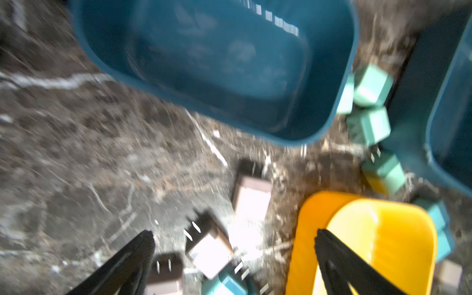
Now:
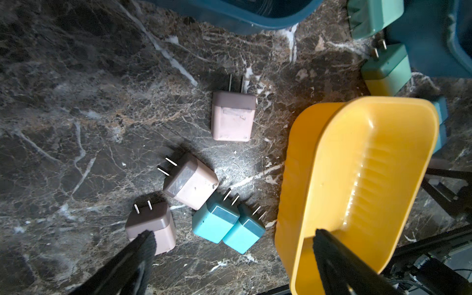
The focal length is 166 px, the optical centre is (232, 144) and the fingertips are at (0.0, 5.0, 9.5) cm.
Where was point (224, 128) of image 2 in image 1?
[244, 204]
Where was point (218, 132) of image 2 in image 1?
[238, 207]
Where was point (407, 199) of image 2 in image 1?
out of view
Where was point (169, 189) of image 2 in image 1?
[191, 253]
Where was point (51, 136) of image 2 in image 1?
[111, 191]
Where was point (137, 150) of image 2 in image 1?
[169, 211]
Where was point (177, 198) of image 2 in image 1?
[195, 263]
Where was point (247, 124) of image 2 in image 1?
[263, 203]
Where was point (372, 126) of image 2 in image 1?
[376, 221]
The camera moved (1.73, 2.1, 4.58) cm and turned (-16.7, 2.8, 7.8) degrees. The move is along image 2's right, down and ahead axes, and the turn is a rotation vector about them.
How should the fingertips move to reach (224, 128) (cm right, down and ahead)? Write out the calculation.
Same point in image 1: (244, 204)
Lens distortion: small, but non-square pixels can throw off triangulation
Depth ~ 16.1 cm
Right of the camera ~ -0.8 cm
Down from the camera ~ -1.4 cm
Offset = (right, down, depth) - fingertips = (-0.8, -1.4, 16.1) - (0.0, 5.0, 9.5) = (-0.8, -6.4, 6.6) cm
If I closed now, would that point be between the fingertips? no
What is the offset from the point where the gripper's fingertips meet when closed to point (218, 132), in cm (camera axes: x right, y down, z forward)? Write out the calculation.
Same point in image 1: (238, 207)
Lens distortion: small, but non-square pixels can throw off triangulation
Depth ~ 16.1 cm
Right of the camera = (x - centre x) * depth / focal length = (218 - 232) * 16.1 / 166 = -1.4 cm
Down from the camera = (y - centre y) * depth / focal length = (132 - 144) * 16.1 / 166 = -1.2 cm
Offset = (right, down, depth) - fingertips = (-1.4, -1.2, 16.1) - (0.0, 5.0, 9.5) = (-1.4, -6.2, 6.6) cm
If I closed now, would that point be between the fingertips? no
